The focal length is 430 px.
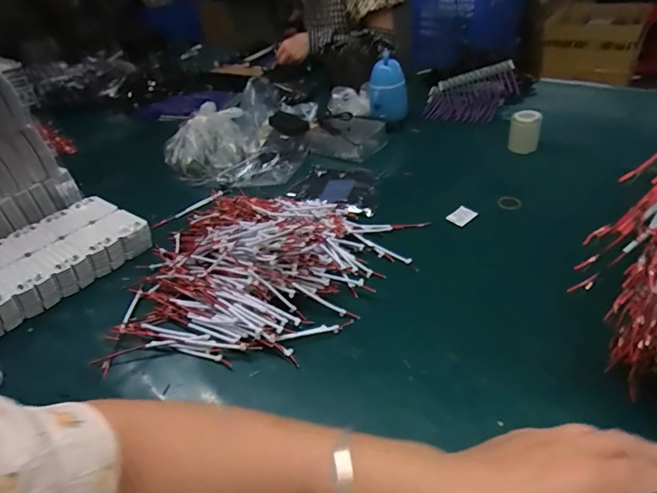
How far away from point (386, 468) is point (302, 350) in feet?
0.776

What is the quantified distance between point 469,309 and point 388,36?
1082mm

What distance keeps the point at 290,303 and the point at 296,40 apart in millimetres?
1020

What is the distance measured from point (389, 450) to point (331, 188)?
0.531 metres

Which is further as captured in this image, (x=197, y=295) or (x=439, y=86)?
(x=439, y=86)

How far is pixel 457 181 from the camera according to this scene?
74.2 cm

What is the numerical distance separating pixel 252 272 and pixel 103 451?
0.289 m

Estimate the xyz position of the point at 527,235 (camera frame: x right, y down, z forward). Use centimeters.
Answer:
(28.1, -1.5, 60.0)

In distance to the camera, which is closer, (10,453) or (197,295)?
(10,453)

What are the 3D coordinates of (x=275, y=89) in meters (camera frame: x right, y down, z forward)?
(-0.138, -0.412, 1.117)

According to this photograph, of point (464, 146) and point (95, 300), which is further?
point (464, 146)

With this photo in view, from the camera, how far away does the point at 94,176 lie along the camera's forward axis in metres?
0.990

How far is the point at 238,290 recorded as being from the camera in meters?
0.526

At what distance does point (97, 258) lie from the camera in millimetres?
615

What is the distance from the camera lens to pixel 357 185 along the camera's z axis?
2.482 feet

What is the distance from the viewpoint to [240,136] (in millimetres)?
888

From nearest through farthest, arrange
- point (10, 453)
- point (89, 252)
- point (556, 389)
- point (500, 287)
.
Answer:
point (10, 453) → point (556, 389) → point (500, 287) → point (89, 252)

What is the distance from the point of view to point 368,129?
862 mm

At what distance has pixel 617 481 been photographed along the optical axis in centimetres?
25.0

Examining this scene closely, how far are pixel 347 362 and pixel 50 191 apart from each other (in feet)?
1.901

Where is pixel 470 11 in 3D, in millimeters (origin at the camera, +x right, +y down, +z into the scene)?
(701, -1160, 2100)

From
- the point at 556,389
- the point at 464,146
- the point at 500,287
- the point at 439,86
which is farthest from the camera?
the point at 439,86

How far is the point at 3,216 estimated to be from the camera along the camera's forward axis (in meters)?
0.661
